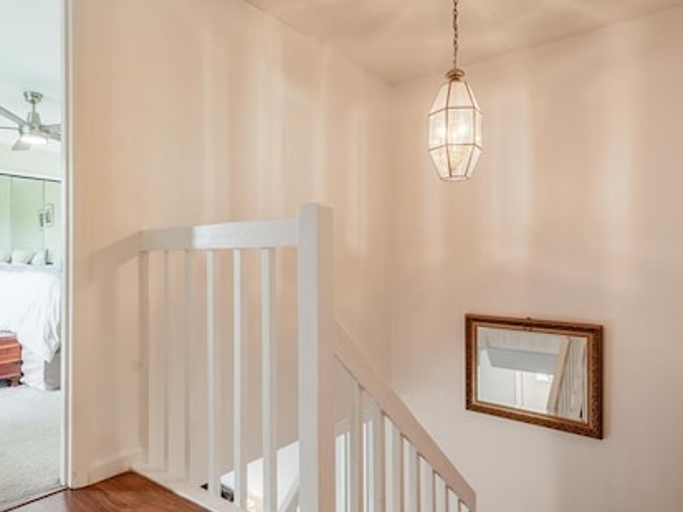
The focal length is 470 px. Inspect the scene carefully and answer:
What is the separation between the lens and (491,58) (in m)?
3.32

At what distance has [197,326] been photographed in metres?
2.12

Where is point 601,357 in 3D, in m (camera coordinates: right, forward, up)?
(1.55, 2.97, -0.61)

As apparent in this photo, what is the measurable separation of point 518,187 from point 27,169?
19.7 ft

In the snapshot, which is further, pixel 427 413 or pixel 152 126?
pixel 427 413

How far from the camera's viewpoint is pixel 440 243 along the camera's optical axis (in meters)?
3.53

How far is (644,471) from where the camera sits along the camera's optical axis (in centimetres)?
286

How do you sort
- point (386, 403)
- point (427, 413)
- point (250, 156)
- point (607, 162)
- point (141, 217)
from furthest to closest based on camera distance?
1. point (427, 413)
2. point (607, 162)
3. point (250, 156)
4. point (141, 217)
5. point (386, 403)

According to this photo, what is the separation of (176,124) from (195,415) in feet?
4.33

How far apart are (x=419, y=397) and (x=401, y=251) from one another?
1.11 metres

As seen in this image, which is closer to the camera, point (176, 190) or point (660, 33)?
point (176, 190)

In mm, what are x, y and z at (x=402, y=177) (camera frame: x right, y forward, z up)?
(463, 3697, 618)

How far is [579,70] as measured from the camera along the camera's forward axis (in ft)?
9.96

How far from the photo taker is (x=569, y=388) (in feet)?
10.1

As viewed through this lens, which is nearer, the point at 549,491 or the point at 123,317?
the point at 123,317

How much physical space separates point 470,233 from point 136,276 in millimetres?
2338

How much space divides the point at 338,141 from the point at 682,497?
2869 mm

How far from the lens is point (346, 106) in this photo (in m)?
3.25

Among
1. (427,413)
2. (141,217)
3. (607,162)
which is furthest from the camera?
(427,413)

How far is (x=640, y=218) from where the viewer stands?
2.86m

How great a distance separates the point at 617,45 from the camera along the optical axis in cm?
291

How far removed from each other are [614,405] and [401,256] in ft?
5.42

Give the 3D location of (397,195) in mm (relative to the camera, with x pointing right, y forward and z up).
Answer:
(426, 3716, 478)
